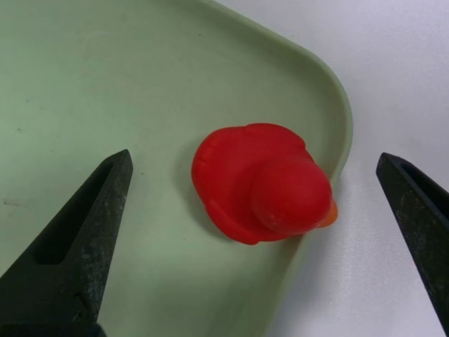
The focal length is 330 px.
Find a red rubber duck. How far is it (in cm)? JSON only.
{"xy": [262, 182], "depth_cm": 10.9}
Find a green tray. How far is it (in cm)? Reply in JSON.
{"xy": [31, 90], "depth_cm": 13.7}
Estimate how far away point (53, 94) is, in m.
0.14
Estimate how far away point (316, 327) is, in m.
0.14
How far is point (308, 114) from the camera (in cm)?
14.4
